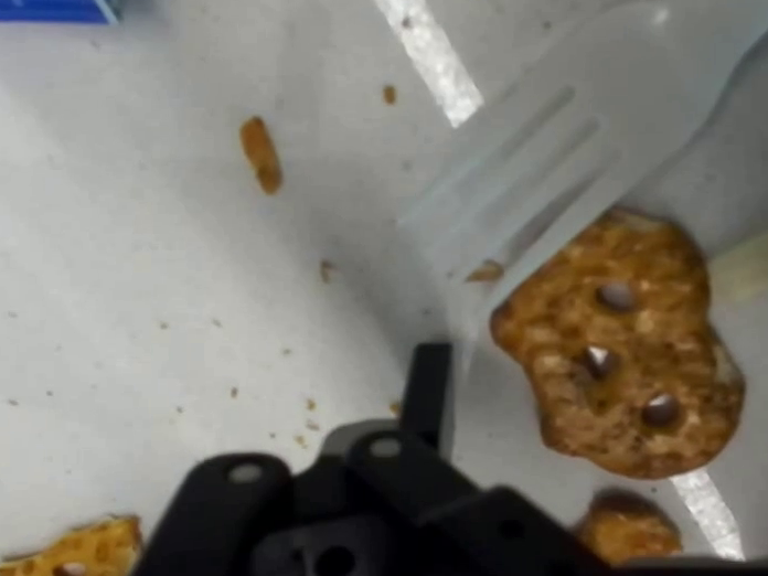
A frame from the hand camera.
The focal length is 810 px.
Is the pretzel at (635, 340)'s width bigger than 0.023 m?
yep
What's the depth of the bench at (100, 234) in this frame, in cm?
Relative to the camera, the bench at (100, 234) sits at a depth of 15.6 cm.
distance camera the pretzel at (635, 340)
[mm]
Seen from the camera, the pretzel at (635, 340) lies at a depth of 156 mm.
